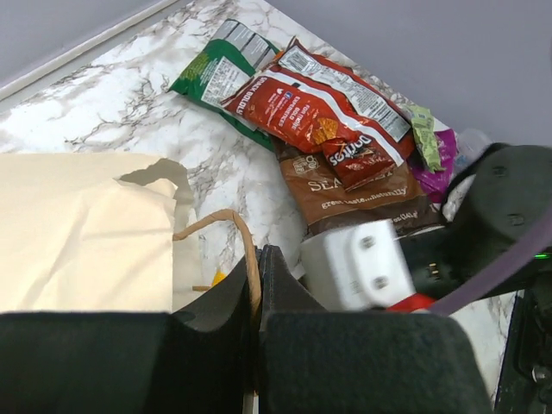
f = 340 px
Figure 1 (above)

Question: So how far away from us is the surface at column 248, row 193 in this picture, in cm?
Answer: 45.0

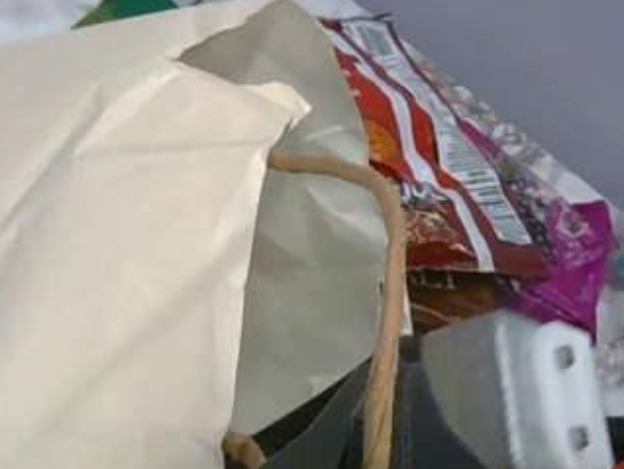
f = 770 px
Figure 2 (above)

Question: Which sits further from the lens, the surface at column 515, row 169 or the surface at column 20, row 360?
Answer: surface at column 515, row 169

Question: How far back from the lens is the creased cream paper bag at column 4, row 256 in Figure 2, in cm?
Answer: 16.3

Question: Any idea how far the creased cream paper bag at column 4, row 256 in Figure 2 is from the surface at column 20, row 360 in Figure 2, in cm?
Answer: 2.2

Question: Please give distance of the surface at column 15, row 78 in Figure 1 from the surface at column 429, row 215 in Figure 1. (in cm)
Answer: 54.9

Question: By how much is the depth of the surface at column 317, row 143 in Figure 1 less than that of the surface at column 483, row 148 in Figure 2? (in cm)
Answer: 17.1

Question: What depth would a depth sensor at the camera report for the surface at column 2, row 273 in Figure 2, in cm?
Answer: 16.1

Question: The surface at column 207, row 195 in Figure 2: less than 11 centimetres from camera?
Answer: No.

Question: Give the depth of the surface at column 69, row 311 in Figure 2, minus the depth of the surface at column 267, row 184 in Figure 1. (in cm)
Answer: -30.9

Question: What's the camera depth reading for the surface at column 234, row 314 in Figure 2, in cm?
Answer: 15.1

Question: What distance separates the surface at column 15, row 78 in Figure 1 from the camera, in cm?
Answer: 43.0

